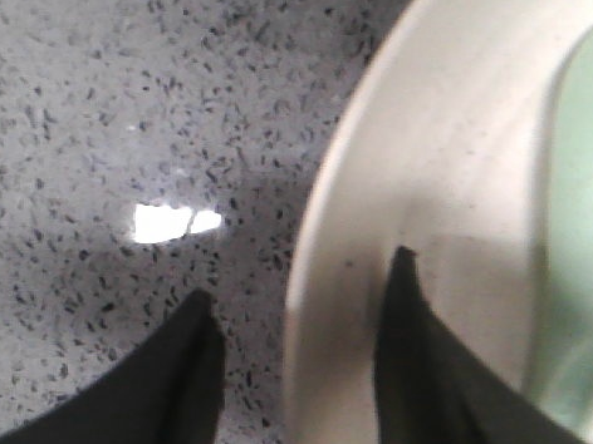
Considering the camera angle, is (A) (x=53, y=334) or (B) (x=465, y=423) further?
(A) (x=53, y=334)

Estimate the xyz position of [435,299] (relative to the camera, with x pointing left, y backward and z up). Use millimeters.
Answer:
(-32, -141, -18)

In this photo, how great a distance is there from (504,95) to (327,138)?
0.039 m

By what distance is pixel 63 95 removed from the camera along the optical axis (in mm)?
139

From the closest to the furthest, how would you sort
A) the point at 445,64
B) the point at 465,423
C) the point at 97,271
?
1. the point at 465,423
2. the point at 445,64
3. the point at 97,271

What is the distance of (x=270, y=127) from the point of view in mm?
136

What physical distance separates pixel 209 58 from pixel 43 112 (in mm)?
39

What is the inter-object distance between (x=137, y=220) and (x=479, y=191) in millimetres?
77

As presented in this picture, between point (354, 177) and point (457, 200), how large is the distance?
29 mm

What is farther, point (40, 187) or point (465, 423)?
point (40, 187)

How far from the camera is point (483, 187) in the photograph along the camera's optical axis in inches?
5.37

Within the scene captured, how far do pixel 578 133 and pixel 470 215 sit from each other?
2.8cm

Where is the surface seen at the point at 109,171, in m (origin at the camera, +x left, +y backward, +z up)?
(0.042, -0.140, 0.012)

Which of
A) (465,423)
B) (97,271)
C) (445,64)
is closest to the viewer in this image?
(465,423)

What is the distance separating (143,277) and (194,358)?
1.90 inches

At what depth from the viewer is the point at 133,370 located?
9.1cm

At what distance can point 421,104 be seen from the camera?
0.415ft

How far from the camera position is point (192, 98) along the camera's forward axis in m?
0.137

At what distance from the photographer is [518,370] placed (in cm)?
14.1

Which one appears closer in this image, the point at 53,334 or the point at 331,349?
the point at 331,349

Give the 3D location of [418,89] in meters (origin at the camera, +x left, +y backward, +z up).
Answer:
(-0.025, -0.124, 0.027)

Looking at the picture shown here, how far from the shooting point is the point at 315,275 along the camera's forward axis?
0.120 meters

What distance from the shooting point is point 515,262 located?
0.454 feet
